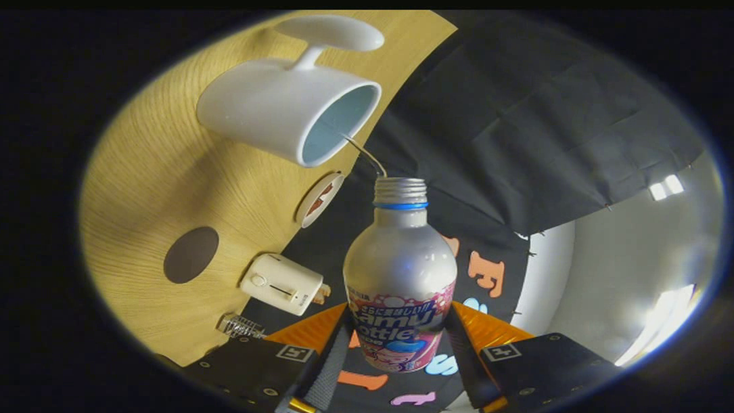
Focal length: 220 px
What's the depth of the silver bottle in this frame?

about 9.4 centimetres

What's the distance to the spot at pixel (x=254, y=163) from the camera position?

about 22.0 centimetres

